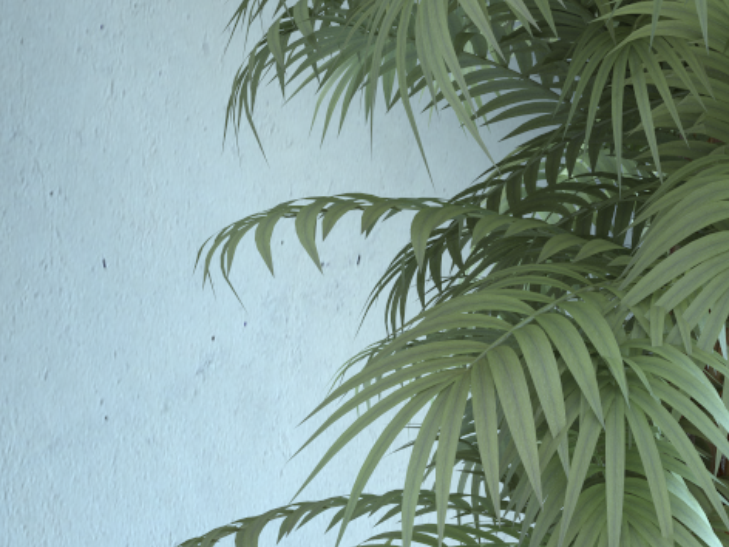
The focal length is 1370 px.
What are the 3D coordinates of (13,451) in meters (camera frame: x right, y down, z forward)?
(-0.49, 0.25, 1.88)

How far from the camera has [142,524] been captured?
1.99 metres

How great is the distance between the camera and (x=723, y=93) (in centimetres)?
104

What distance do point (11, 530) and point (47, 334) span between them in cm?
28

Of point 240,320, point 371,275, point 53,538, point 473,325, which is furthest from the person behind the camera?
point 371,275

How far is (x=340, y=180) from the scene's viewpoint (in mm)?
2237

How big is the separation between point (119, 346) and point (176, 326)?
3.9 inches

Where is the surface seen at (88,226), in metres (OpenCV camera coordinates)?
(-0.40, -0.07, 1.96)

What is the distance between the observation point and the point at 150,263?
6.63 ft

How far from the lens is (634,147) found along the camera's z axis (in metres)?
1.26

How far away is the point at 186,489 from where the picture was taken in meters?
2.04

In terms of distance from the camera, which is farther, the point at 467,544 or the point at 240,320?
the point at 240,320

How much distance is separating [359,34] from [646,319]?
1.54 ft

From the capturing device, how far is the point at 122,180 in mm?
2001

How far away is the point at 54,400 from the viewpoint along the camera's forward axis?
1.92 m

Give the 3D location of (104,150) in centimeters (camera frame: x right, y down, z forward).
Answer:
(-38, -18, 199)

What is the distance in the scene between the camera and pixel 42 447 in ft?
6.25

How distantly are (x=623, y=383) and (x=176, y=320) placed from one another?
1334mm

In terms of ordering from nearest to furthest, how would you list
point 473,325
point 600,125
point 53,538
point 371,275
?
1. point 473,325
2. point 600,125
3. point 53,538
4. point 371,275

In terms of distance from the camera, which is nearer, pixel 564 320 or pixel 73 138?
pixel 564 320

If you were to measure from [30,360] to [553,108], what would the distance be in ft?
3.02

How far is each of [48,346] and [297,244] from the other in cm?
46

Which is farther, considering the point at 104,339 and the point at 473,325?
the point at 104,339
